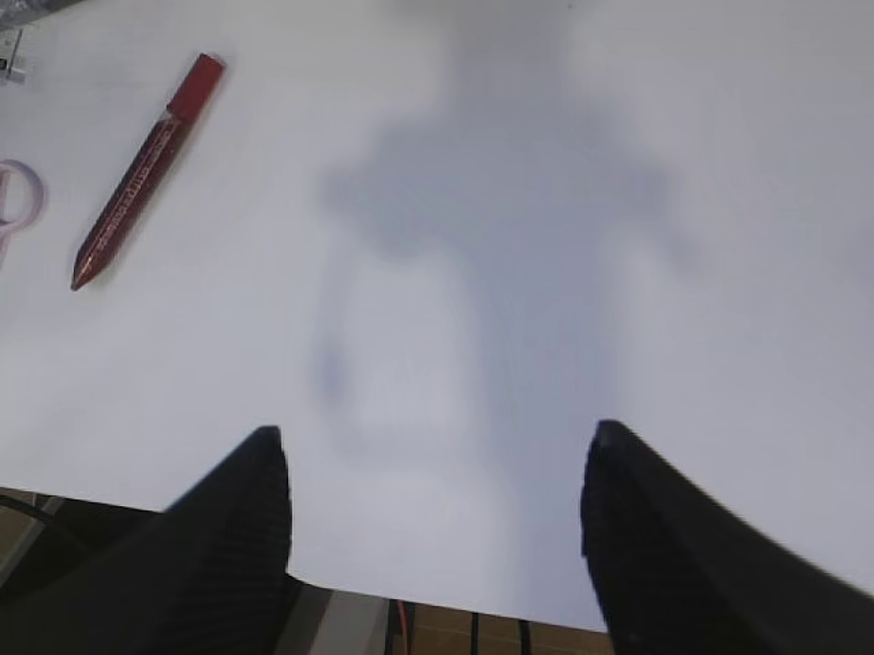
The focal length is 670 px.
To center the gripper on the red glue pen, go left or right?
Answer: With respect to the fingers, the red glue pen is located on the left.
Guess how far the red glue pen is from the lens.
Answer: The distance from the camera to the red glue pen is 32 cm.
